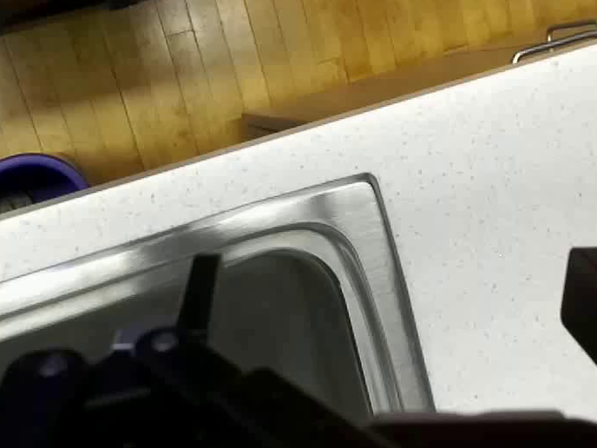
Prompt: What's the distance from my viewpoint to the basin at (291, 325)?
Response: approximately 610 mm

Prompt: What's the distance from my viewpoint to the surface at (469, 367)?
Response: approximately 534 mm

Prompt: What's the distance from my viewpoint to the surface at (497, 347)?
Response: approximately 538 mm

